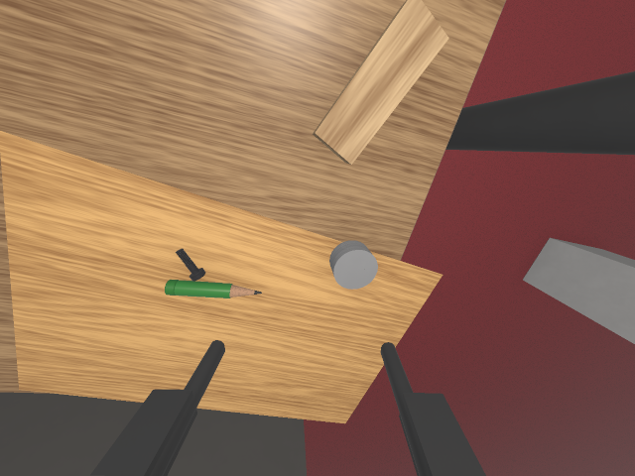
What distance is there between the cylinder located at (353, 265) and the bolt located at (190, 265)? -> roughly 168 millimeters
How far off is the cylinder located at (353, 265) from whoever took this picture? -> It's 237 millimeters away.
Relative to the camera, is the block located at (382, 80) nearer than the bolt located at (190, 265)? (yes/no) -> yes
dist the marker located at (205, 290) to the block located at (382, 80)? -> Looks like 255 millimeters.
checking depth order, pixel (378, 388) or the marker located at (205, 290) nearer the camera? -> the marker located at (205, 290)
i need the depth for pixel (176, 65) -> It's roughly 177 millimeters from the lens.
